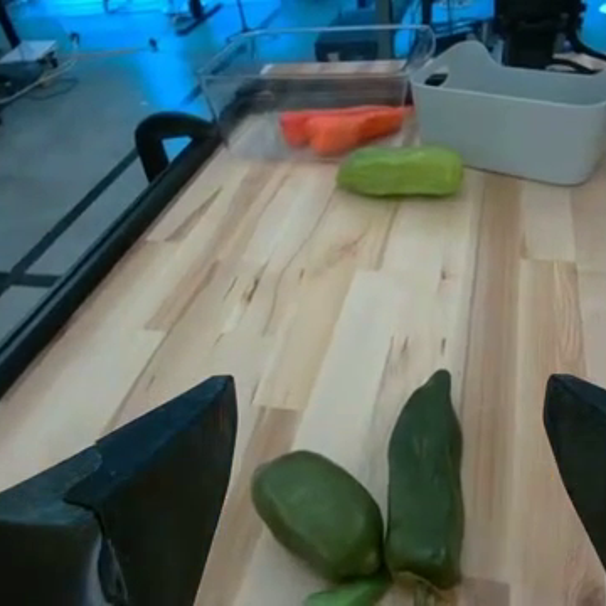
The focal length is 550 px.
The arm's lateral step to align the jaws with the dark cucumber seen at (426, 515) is 0.031 metres right.
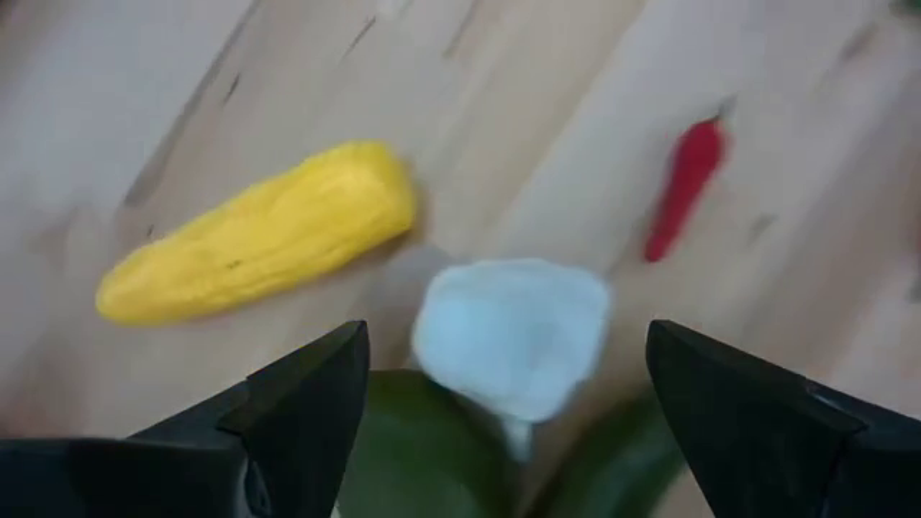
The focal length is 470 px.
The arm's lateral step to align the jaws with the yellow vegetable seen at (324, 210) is 0.054 metres left.
